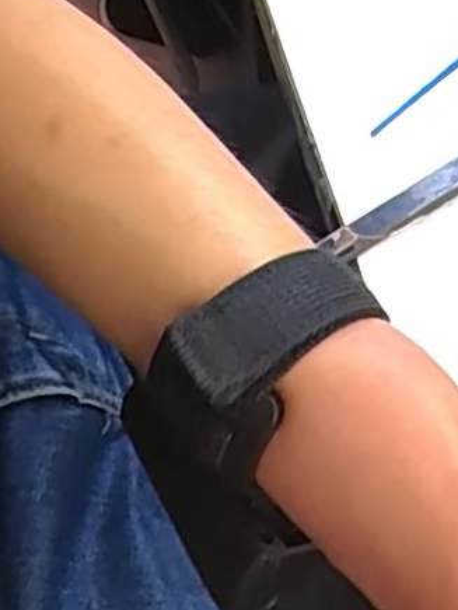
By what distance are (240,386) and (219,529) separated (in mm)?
68

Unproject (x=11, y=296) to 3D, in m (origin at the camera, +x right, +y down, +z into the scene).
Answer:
(-0.097, -0.004, 0.399)

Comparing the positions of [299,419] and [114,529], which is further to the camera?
[114,529]

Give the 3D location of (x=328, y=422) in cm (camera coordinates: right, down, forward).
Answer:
(2.1, 2.5, 18.5)

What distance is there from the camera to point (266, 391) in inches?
7.55

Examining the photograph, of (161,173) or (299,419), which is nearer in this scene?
(299,419)

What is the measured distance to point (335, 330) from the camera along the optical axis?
192 millimetres

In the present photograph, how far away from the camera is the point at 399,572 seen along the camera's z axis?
0.18 metres

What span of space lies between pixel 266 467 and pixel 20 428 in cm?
19.6

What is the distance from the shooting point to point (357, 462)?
7.15 inches

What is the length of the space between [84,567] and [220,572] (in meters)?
0.15

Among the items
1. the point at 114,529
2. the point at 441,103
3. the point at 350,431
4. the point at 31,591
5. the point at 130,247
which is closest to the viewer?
the point at 350,431

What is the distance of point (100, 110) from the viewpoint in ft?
0.72

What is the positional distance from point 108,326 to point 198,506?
5.7 centimetres

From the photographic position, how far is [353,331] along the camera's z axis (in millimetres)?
192

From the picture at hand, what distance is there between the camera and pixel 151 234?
0.21m

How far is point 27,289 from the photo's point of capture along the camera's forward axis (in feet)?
1.33

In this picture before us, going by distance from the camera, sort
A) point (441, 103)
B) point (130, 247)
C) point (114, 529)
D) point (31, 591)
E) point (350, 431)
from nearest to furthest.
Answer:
point (350, 431) < point (130, 247) < point (31, 591) < point (114, 529) < point (441, 103)

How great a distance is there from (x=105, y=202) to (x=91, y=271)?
0.02m

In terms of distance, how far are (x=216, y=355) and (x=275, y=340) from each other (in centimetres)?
1.3

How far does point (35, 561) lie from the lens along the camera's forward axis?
1.155ft

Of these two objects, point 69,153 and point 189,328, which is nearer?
point 189,328

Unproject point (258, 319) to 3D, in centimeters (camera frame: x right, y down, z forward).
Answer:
(0.7, 0.3, 19.2)
